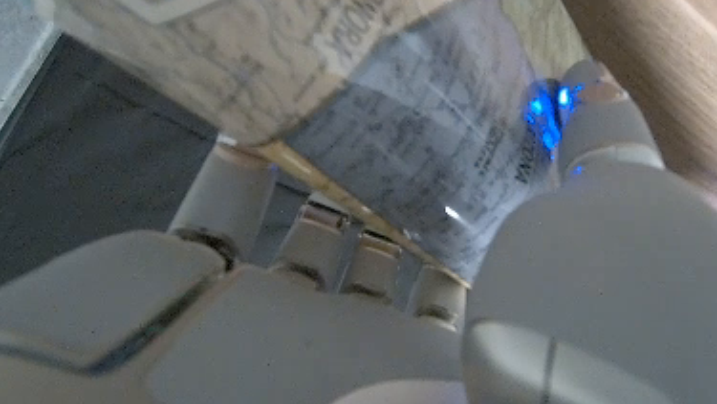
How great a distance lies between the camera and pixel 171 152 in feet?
2.737

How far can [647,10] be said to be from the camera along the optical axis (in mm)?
178

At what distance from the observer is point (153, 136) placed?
2.724 feet

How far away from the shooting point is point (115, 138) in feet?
2.718

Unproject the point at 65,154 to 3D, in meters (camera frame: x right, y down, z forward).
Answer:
(-0.476, -0.076, 0.829)

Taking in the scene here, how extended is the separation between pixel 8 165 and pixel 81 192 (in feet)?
0.356

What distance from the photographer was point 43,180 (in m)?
0.832

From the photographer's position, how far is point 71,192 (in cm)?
83.5

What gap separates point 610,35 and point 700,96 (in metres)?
0.062

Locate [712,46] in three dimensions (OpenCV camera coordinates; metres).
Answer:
(0.170, -0.069, 0.173)

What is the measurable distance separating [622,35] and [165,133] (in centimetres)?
78.5

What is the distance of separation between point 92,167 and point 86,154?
0.87 inches

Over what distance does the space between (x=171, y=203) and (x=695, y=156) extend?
2.653 ft

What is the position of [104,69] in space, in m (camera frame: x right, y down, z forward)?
(-0.415, -0.208, 0.817)

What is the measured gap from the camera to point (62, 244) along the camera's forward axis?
2.758 feet

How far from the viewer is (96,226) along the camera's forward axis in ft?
2.758

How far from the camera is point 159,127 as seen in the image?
2.722 ft
